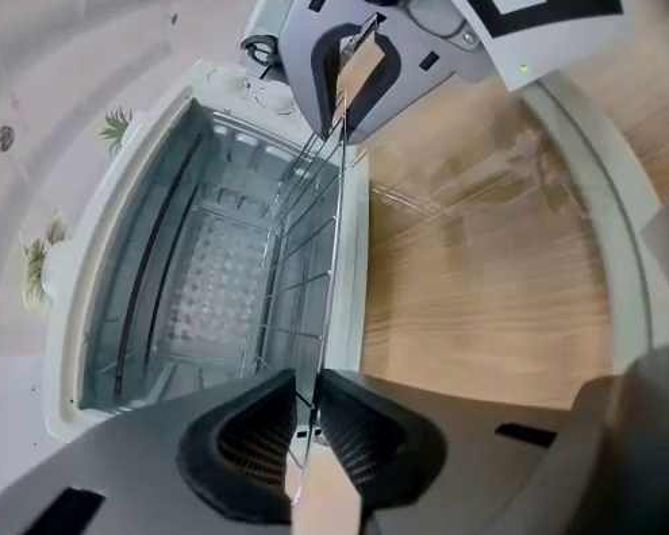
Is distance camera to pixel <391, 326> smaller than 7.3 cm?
no

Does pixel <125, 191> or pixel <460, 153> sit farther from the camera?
pixel <460, 153>

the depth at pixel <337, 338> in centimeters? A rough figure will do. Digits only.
19

